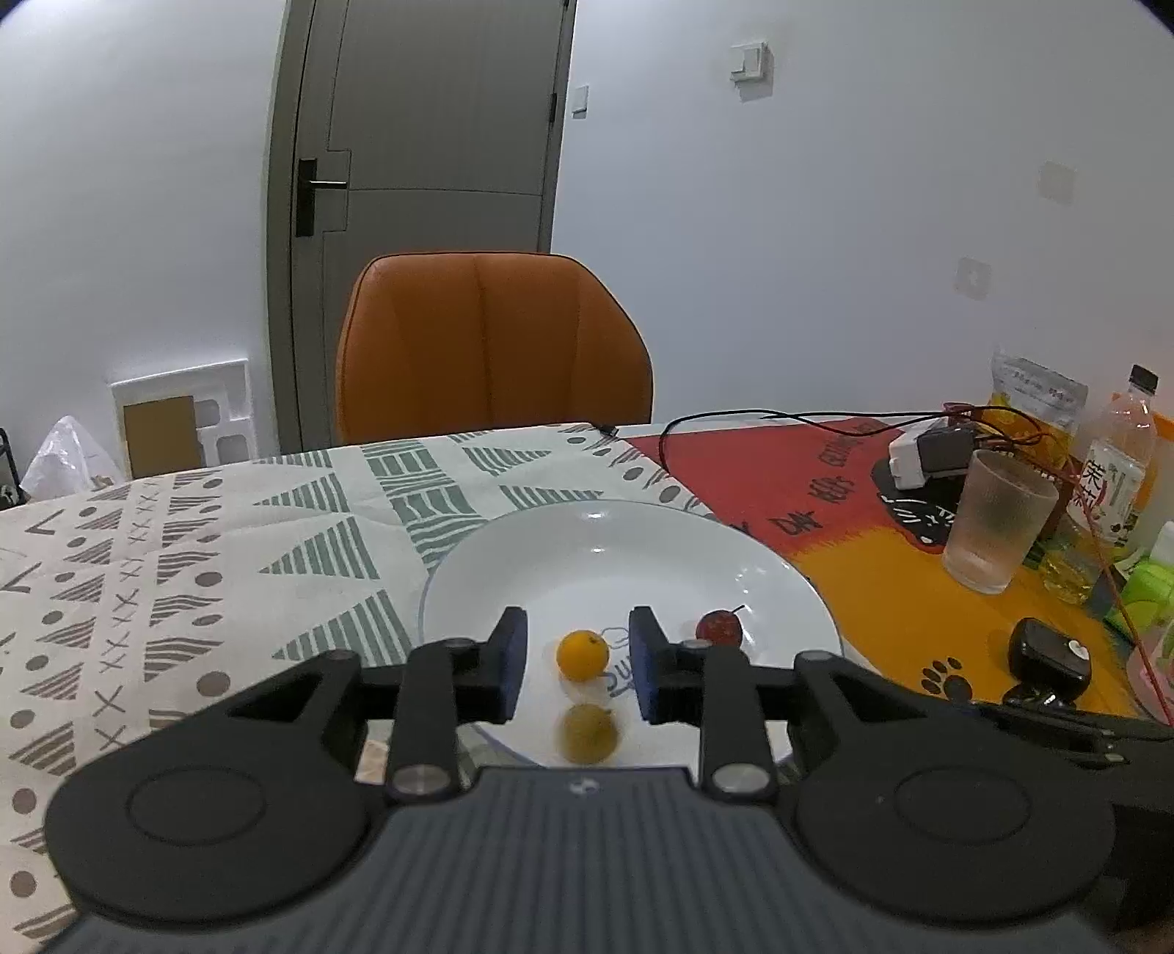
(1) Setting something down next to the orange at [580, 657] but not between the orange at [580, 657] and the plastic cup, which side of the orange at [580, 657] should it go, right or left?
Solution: Left.
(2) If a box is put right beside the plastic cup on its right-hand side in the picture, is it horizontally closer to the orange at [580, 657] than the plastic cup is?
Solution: No.
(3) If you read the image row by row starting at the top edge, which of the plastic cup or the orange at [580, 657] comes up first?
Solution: The plastic cup.
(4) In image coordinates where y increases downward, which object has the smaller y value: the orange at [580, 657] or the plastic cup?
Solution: The plastic cup.
